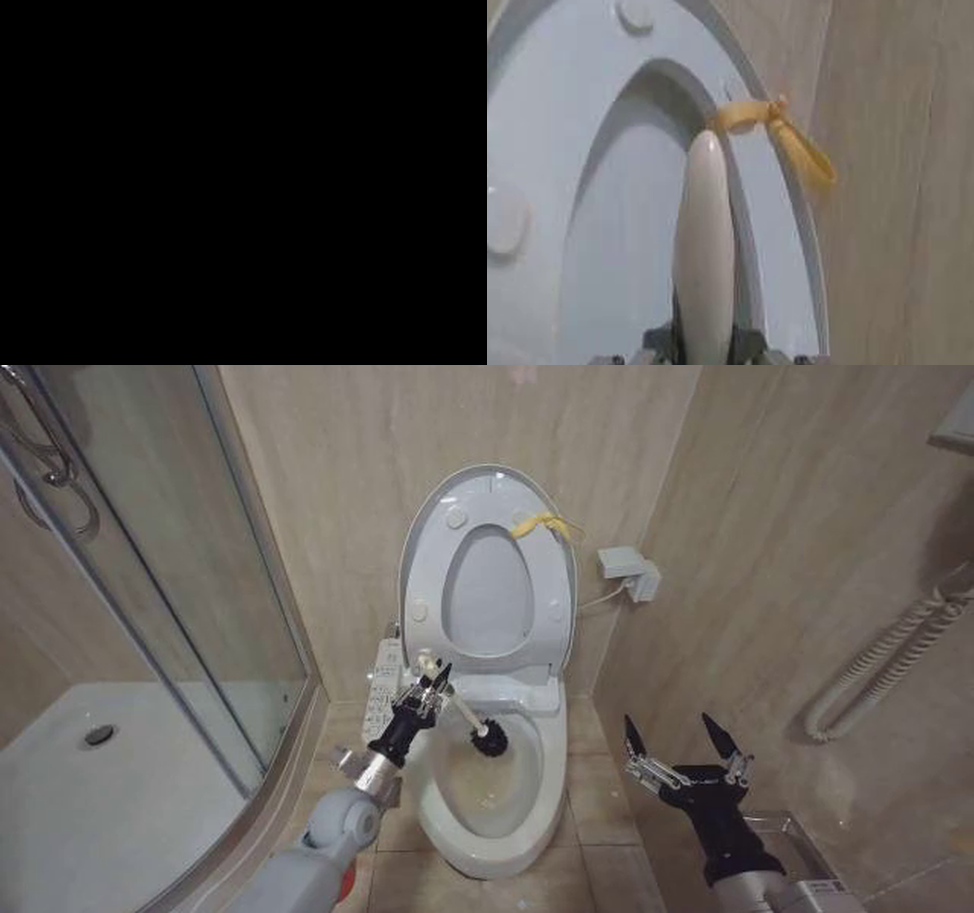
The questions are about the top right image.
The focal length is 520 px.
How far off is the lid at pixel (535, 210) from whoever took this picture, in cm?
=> The lid at pixel (535, 210) sits about 32.4 cm away.
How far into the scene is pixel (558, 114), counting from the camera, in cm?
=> About 36.2 cm from the camera.
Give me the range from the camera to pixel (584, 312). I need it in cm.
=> Estimated at 40.2 cm.
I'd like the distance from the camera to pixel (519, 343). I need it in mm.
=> Around 299 mm.
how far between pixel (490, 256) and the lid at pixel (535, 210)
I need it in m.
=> I get 0.037 m.
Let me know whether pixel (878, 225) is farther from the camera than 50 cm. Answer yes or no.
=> Yes.
